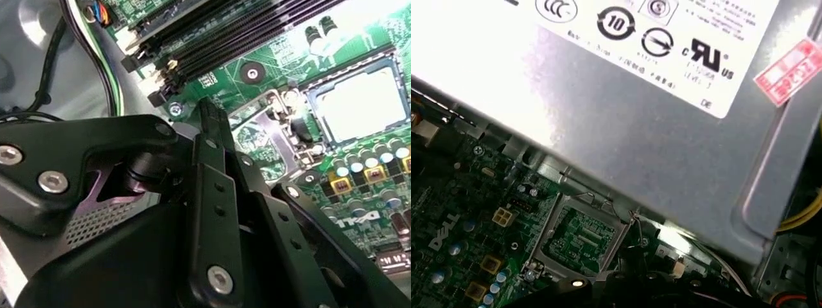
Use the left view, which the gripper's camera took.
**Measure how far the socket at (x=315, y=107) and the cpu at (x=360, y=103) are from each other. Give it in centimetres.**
2.0

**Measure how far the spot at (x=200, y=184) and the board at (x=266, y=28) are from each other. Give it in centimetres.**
8.3

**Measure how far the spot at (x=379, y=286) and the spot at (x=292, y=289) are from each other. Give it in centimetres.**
3.5

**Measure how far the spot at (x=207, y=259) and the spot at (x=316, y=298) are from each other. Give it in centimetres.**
2.6

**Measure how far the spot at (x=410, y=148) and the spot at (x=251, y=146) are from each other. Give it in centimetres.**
8.1

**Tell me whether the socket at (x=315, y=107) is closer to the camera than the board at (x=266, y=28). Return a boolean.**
false

